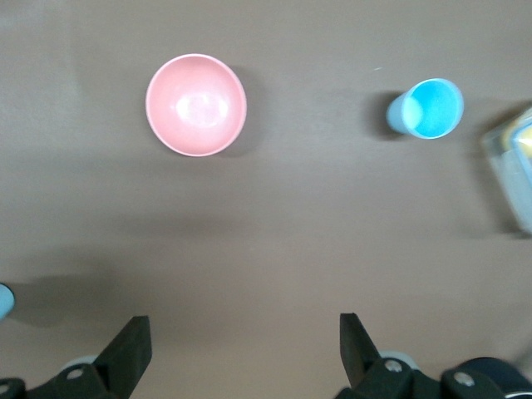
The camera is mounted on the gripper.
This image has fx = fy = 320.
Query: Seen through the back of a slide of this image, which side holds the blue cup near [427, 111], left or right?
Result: left
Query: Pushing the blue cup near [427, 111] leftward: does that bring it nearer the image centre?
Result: yes
